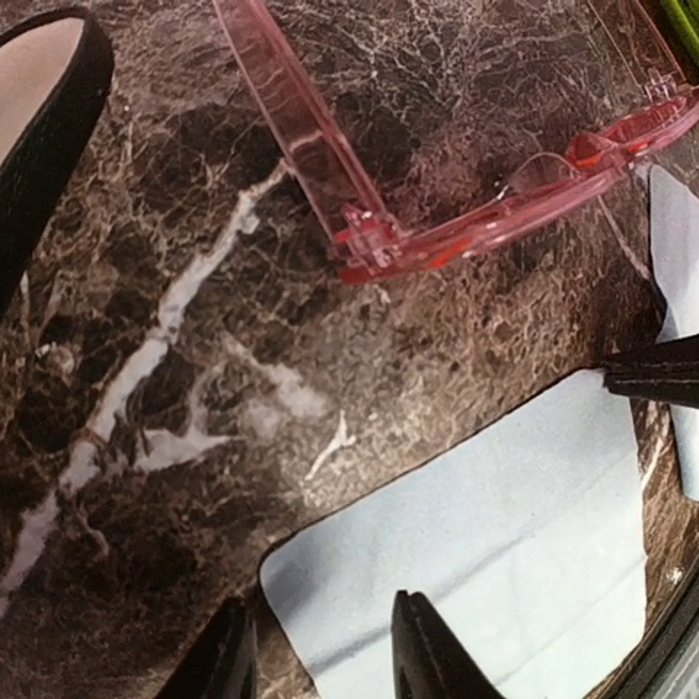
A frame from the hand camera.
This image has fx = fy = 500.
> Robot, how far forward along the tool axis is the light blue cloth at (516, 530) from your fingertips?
Approximately 3.8 centimetres
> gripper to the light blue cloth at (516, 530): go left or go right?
Right
